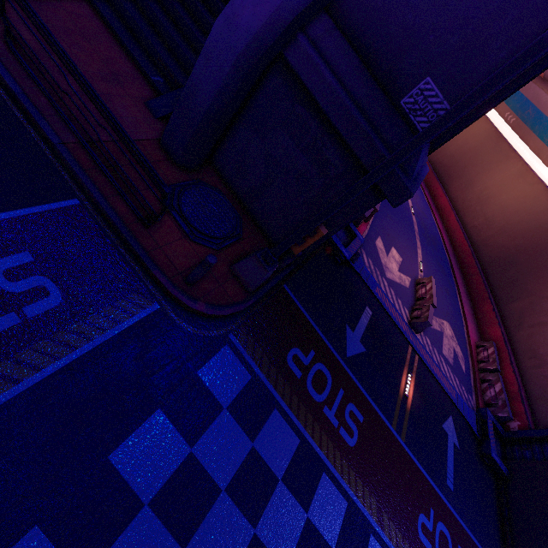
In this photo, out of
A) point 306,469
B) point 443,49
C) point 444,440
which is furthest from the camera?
point 444,440

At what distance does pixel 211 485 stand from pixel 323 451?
2901 mm

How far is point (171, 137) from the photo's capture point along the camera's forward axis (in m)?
6.99

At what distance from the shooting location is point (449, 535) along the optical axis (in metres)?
7.93

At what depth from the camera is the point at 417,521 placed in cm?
736

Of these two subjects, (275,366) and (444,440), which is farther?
(444,440)

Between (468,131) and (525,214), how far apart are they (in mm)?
13051

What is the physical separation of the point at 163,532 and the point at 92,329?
3.26 metres

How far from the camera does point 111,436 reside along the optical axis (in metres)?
4.16

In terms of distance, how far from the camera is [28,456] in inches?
139

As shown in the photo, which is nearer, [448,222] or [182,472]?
[182,472]

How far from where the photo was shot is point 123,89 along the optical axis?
7.35m

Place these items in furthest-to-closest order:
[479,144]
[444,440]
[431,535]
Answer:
1. [479,144]
2. [444,440]
3. [431,535]

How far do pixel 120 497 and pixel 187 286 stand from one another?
3.55 meters

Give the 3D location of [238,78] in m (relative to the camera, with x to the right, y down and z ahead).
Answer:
(-0.73, -4.04, 5.66)

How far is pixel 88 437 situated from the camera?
13.1 ft

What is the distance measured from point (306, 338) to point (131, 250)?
4.99 meters

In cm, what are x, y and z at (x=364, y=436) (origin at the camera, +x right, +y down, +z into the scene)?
(248, 446, 754)

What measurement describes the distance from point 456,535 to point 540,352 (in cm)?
1263

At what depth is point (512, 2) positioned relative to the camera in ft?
14.7

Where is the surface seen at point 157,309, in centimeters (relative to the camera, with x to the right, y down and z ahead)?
(-233, 71, 546)

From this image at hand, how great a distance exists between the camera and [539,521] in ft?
31.2

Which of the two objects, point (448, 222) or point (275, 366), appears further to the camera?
point (448, 222)
